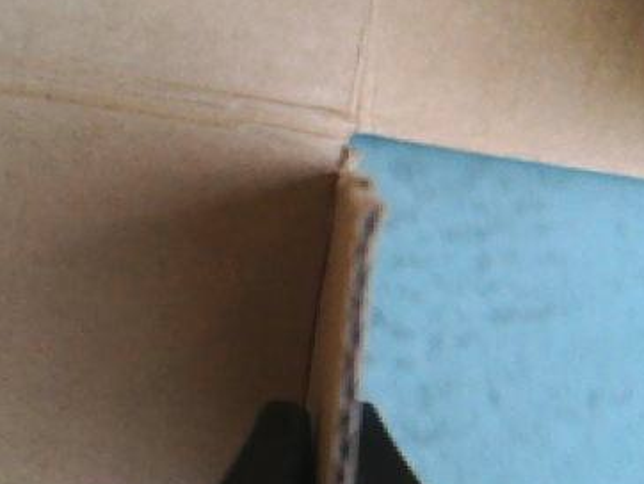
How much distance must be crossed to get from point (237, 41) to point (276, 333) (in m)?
0.052

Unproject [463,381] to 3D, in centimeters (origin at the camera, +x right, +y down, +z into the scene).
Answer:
(2.8, 2.8, 17.7)

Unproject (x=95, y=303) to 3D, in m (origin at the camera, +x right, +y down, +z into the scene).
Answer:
(-0.038, 0.010, 0.148)

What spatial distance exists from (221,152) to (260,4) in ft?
0.085

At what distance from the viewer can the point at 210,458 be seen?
159 millimetres

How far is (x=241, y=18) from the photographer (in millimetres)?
148

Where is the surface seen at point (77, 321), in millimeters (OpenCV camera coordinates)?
(-41, 13, 148)

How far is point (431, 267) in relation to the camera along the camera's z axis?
0.558ft

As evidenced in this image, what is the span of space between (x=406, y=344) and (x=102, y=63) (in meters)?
0.077

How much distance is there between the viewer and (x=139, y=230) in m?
0.149

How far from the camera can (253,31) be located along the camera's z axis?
14.9 centimetres

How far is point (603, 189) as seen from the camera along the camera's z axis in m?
0.180

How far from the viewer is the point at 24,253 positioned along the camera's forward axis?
14.3 cm

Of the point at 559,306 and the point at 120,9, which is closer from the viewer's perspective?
the point at 120,9

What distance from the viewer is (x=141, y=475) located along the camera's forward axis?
0.156 metres

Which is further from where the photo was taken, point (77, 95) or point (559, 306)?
point (559, 306)

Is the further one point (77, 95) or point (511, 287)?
point (511, 287)

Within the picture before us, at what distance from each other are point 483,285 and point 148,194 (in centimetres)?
6.9

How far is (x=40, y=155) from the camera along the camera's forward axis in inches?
5.58

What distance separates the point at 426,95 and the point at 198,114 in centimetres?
4.2

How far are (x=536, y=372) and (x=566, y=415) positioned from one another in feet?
0.043
